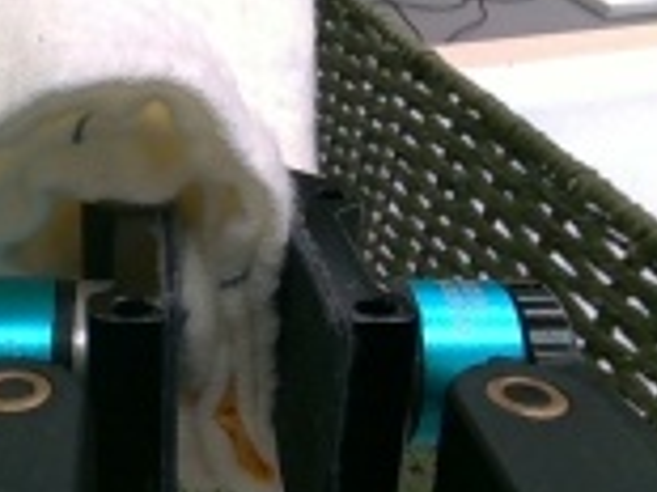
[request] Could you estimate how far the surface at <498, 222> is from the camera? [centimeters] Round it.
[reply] 31 cm, roughly.
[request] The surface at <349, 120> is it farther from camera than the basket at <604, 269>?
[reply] Yes
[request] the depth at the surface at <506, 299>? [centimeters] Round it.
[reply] 9 cm, roughly.
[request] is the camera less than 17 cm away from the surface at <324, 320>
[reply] Yes
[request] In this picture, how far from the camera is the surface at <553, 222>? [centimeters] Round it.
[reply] The camera is 28 cm from the surface at <553, 222>.
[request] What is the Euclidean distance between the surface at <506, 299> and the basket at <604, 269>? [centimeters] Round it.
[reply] It comes to 19 cm.
